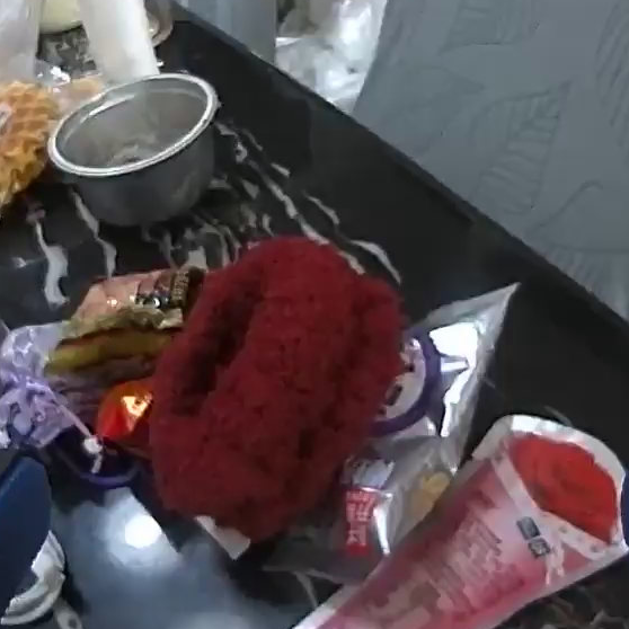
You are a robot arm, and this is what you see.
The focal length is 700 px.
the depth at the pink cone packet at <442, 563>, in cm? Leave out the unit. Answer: 21.8
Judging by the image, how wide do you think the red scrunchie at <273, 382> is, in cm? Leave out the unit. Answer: 7.3
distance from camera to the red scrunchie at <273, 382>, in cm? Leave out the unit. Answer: 19.9
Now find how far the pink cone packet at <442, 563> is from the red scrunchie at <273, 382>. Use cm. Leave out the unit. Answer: 8.9
